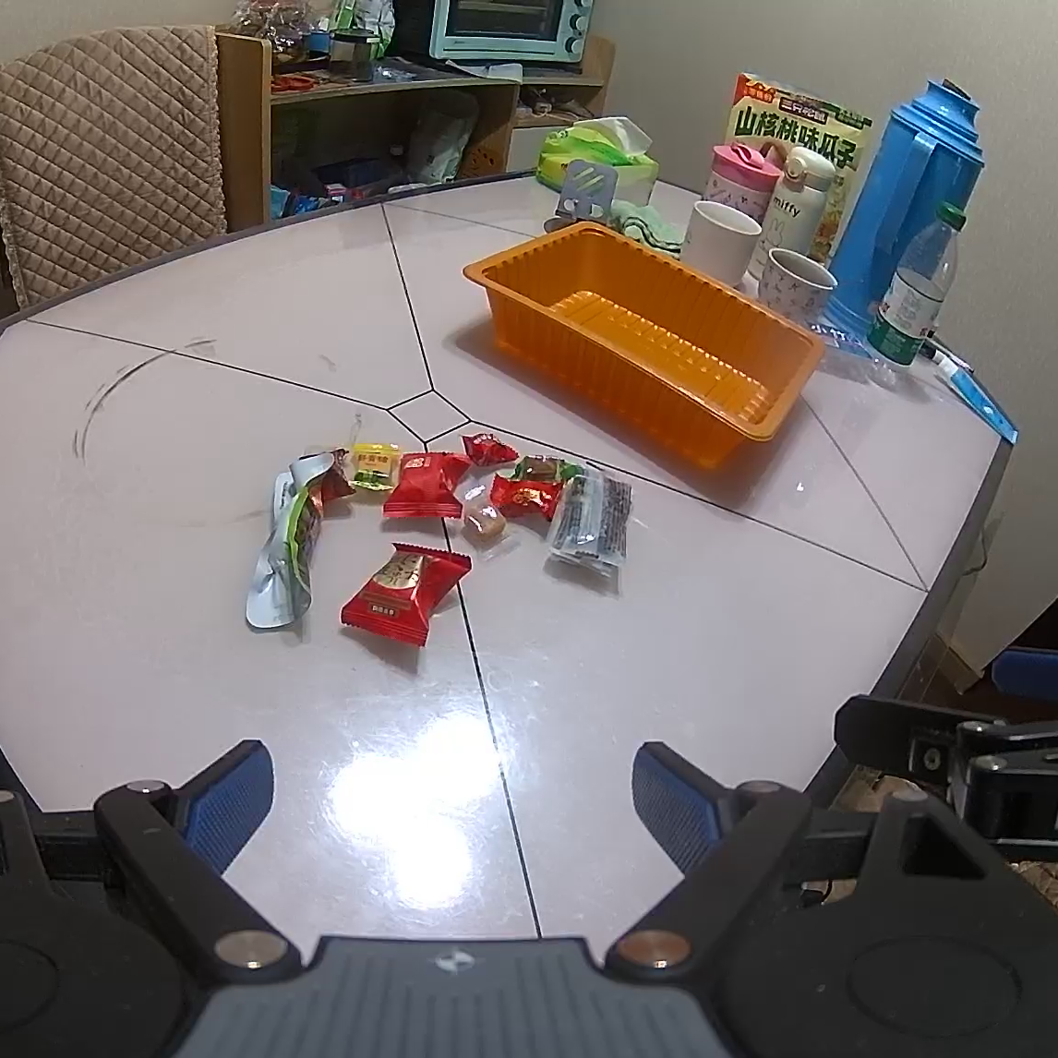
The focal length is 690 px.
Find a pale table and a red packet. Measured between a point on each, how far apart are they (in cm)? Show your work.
Pale table: pixel (120, 573), depth ≈ 38.9 cm
Red packet: pixel (405, 591), depth ≈ 36.7 cm
Difference across the image ≈ 17.9 cm
Depth difference = 38.9 - 36.7 = 2.2 cm
Straight-line distance = sqrt(difference across the image^2 + depth difference^2) = sqrt(17.9^2 + 2.2^2) = 18.0 cm
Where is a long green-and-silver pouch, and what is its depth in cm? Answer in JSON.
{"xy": [288, 546], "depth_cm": 37.1}
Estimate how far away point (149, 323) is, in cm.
55.1
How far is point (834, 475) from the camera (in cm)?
53.4
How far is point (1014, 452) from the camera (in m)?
1.011
